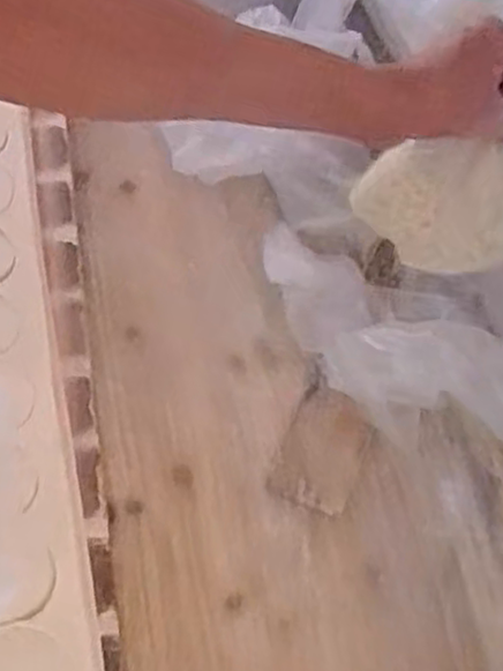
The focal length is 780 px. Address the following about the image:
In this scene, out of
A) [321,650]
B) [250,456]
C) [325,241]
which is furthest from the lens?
[325,241]

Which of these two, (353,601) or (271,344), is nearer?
(353,601)

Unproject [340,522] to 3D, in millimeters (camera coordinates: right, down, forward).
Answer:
(70, 148, 638)

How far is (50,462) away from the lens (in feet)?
1.98

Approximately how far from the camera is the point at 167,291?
0.74 metres

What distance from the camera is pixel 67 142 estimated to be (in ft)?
2.65

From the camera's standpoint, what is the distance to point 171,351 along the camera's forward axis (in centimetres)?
71.2

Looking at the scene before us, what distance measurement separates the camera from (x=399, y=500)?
0.65m

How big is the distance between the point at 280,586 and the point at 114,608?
12.6 cm

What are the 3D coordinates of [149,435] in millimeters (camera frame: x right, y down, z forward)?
(-87, 85, 668)

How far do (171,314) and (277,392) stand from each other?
127mm

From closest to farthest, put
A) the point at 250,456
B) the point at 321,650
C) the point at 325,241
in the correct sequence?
the point at 321,650 → the point at 250,456 → the point at 325,241

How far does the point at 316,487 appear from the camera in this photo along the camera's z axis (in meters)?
0.65

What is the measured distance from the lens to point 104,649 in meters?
0.57

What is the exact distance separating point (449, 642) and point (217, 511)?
196 millimetres

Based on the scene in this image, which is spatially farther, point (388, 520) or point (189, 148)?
point (189, 148)

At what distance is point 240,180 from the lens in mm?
756

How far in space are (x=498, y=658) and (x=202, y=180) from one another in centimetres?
48.3

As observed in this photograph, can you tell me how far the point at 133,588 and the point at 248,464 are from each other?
13.1 cm

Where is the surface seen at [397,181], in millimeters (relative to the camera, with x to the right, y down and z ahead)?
(107, -113, 571)

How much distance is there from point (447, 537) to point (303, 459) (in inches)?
4.97

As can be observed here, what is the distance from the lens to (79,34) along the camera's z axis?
40.3 cm

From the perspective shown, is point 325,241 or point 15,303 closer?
point 15,303
